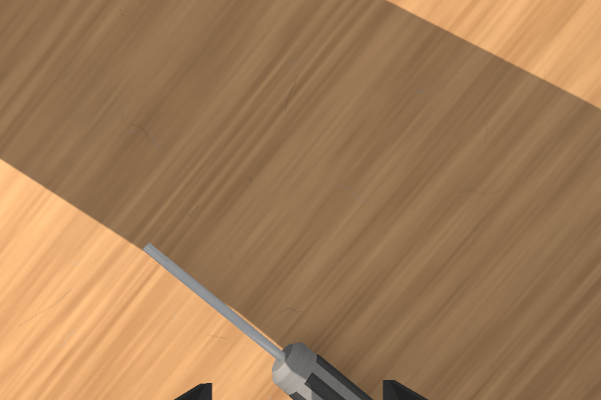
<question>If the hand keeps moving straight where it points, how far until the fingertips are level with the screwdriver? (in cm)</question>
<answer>4.6 cm</answer>
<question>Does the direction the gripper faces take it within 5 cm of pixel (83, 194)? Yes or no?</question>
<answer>no</answer>
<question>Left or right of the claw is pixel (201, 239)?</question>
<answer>left</answer>
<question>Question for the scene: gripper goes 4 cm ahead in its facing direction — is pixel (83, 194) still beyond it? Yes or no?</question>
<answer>yes</answer>
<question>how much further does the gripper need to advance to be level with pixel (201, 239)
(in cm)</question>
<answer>6.1 cm</answer>
